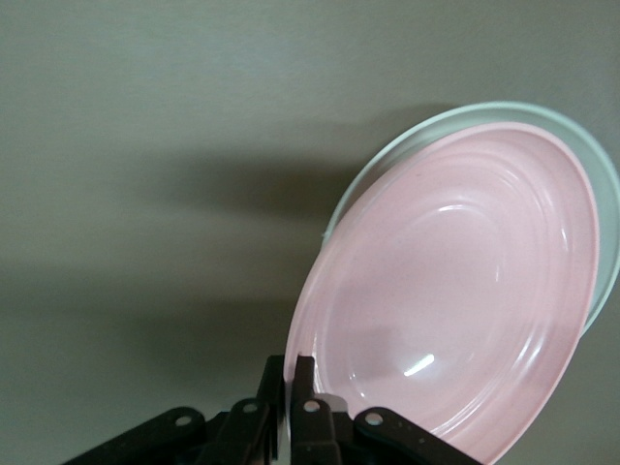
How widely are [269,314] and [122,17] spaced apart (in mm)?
187

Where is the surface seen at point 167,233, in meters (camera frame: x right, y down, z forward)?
(-0.088, -0.002, 0.225)

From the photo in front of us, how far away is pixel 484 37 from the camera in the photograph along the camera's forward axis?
0.704 feet

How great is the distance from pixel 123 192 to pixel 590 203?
9.75 inches

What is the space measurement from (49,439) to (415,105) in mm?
326

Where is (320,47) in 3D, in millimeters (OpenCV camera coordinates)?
(4, -104, 206)

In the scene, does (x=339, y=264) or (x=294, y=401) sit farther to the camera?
(x=339, y=264)

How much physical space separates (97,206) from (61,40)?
87 millimetres

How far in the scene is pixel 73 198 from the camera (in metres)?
0.21

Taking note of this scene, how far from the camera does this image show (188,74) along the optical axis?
202 millimetres

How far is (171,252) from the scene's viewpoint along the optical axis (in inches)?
9.02

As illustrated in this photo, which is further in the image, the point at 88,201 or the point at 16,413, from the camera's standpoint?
the point at 16,413

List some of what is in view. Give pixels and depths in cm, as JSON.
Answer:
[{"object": "pink plate", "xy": [455, 291], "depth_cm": 19.3}]

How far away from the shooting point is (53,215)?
0.21 meters

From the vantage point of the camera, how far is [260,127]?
214mm

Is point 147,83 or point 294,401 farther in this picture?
point 147,83

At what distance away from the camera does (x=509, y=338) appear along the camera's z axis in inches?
8.31

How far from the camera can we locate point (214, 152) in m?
0.21
